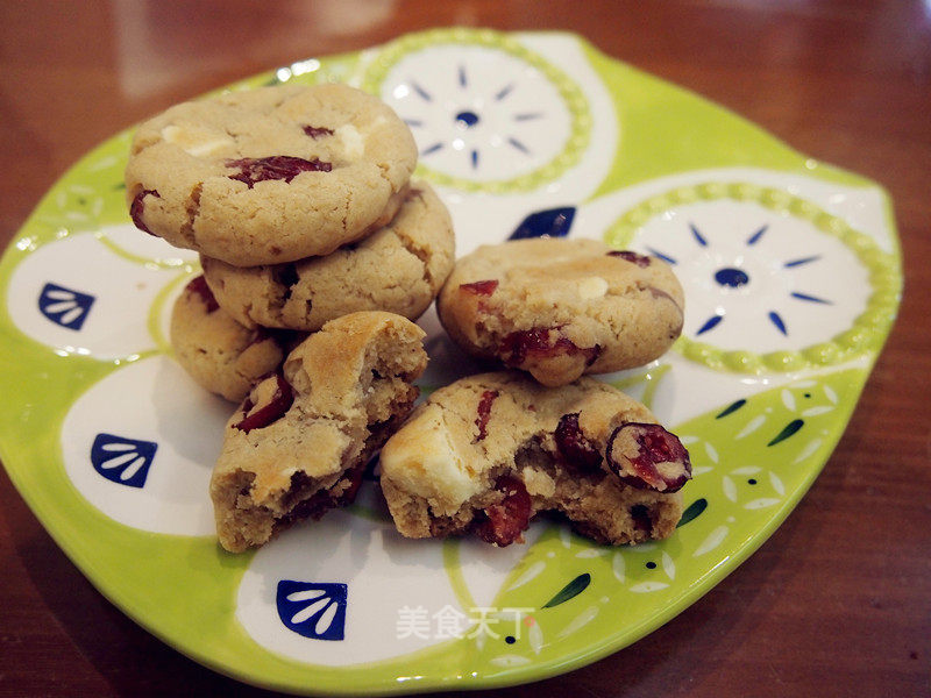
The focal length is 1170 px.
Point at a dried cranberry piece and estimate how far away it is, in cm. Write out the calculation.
Position in the image: (274, 168)
Edge pixels: (227, 166), (332, 165)
Span in the image = √((332 − 227)² + (166 − 165)²) = 105 px
Actual span ≈ 1.8 cm
Distance from the camera = focal length × actual span / span in the image = 1170 × 1.8 / 105 = 20.1 cm
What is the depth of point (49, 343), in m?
0.234
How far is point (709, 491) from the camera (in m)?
0.213
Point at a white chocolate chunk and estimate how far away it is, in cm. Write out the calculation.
Position in the image: (430, 464)
Edge pixels: (404, 433), (461, 505)
Span in the image = √((461 − 404)² + (505 − 433)²) = 92 px
Actual span ≈ 1.5 cm
Distance from the camera = focal length × actual span / span in the image = 1170 × 1.5 / 92 = 19.1 cm
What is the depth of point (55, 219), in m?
0.257
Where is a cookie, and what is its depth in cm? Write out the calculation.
Position in the image: (533, 462)
Edge pixels: (379, 460), (689, 467)
Span in the image = √((689 − 379)² + (467 − 460)²) = 310 px
Actual span ≈ 5.4 cm
Distance from the camera = focal length × actual span / span in the image = 1170 × 5.4 / 310 = 20.4 cm
